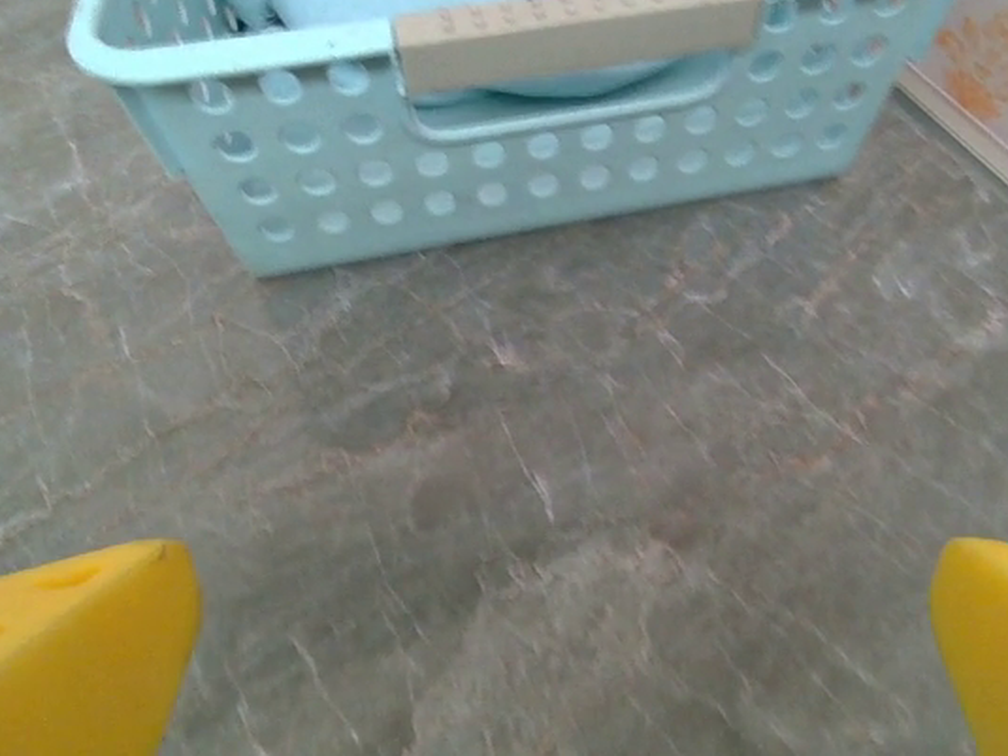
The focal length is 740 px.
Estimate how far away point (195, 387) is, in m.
0.195
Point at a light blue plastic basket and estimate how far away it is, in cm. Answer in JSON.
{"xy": [517, 163], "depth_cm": 19.6}
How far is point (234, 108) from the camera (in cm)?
15.8
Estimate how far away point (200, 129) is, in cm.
16.2
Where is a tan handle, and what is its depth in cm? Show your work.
Position in the image: (583, 25)
Endpoints: (397, 58), (763, 3)
Span in pixels = √((763 − 397)² + (58 − 3)²) = 370 px
Real span ≈ 7.9 cm
Distance from the camera = focal length × real span / span in pixels = 740 × 7.9 / 370 = 15.8 cm
